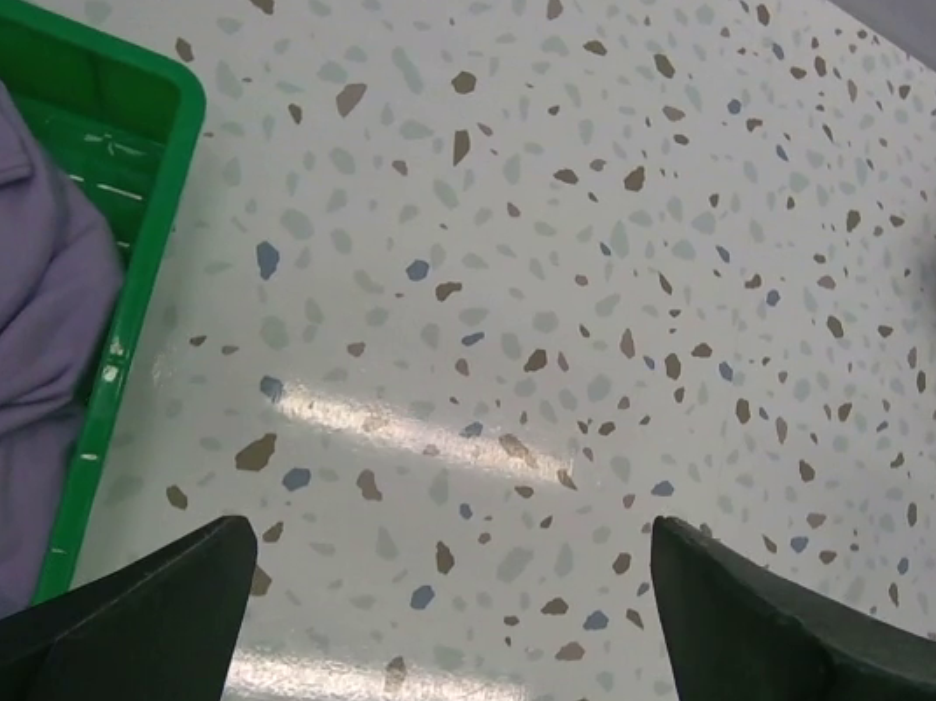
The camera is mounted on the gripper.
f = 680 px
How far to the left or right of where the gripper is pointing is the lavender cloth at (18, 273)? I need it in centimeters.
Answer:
Something like 19.7 cm to the left.
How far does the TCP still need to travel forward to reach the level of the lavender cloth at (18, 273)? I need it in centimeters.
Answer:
16.6 cm in the pointing direction.
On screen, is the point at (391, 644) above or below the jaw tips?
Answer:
The point at (391, 644) appears below the jaw tips in the frame.
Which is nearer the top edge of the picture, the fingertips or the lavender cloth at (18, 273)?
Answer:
The lavender cloth at (18, 273) is nearer the top of the picture than the fingertips.
